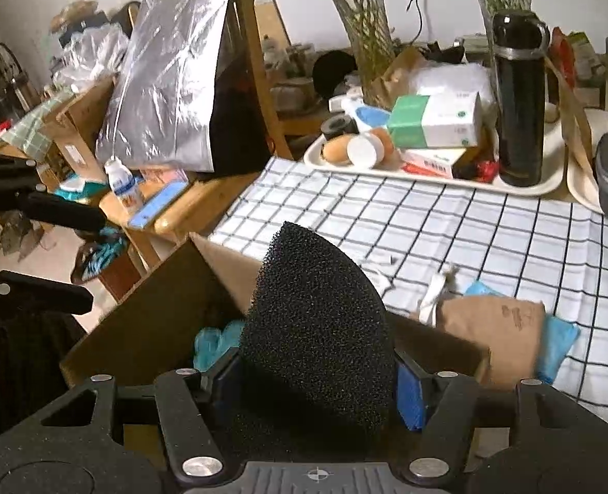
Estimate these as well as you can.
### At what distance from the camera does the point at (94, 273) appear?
around 40 inches

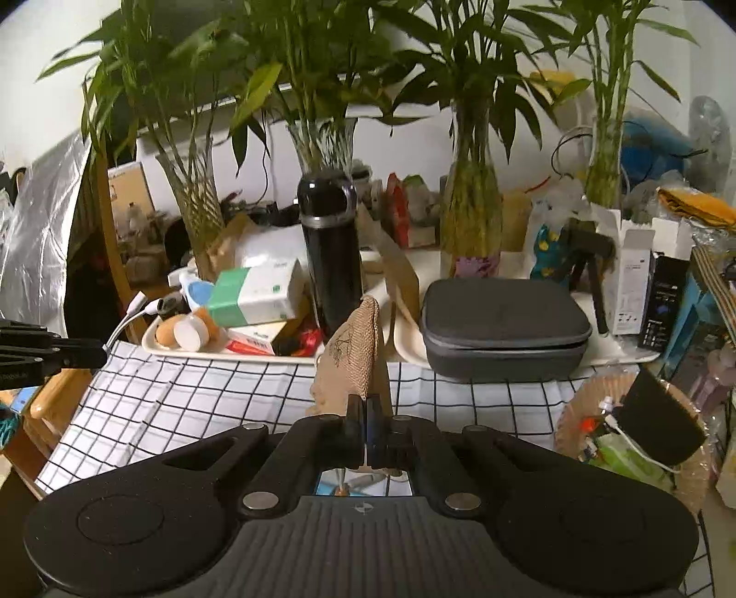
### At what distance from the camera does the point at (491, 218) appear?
around 19 inches

